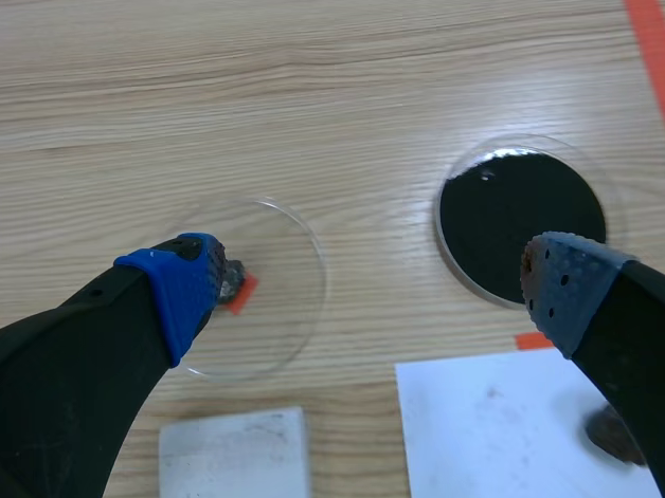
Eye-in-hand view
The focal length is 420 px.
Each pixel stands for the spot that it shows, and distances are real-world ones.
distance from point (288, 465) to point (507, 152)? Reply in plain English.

The Euclidean distance from point (288, 465) to point (507, 152) measures 18.6 centimetres.

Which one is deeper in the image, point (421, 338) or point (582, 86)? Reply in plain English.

Checking point (582, 86) against point (421, 338), the farther from the camera turns out to be point (582, 86).

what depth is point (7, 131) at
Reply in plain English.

The camera is separated from point (7, 131) by 24.1 centimetres.

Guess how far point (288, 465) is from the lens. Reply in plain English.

The picture puts point (288, 465) at a depth of 17.0 centimetres.

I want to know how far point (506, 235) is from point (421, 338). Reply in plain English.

distance from point (506, 235) to point (421, 338) is roughly 6.7 centimetres

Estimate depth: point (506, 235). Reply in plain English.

In camera coordinates, point (506, 235) has a depth of 20.6 centimetres.

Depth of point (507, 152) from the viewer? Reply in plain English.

From where the picture was taken, point (507, 152) is about 22.0 centimetres away.

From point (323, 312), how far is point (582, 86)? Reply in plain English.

Between point (323, 312) and point (582, 86), the distance is 19.2 centimetres.

